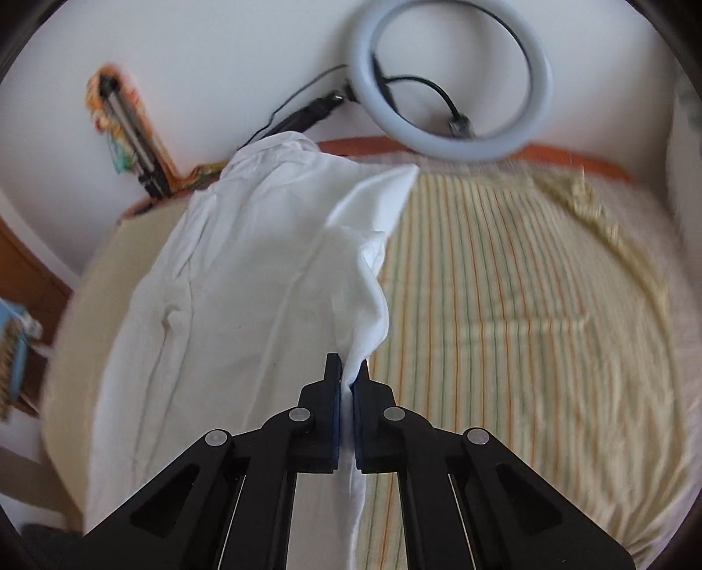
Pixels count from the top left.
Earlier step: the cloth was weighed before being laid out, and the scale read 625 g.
Input: what is distance between the yellow striped garment at <505, 307> and the point at <262, 74>
Measure in mm. Just the number.
Output: 416
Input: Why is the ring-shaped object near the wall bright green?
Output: It isn't green; it's pale grey-white.
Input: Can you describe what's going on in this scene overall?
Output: A black two-jaw gripper reaches over a surface spread with fabric, including a plain white cloth on the left and a striped one on the right. Behind them, a ring-shaped object with black cables sits against a pale wall, and a dark stand-like item with colorful fabric is at the upper left.
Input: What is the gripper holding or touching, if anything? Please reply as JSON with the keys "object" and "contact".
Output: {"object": "white cloth", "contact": true}
Input: which is deeper the point at <262, 74> or the point at <456, 194>
Output: point at <262, 74>
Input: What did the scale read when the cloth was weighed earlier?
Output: The scale read 625 g.
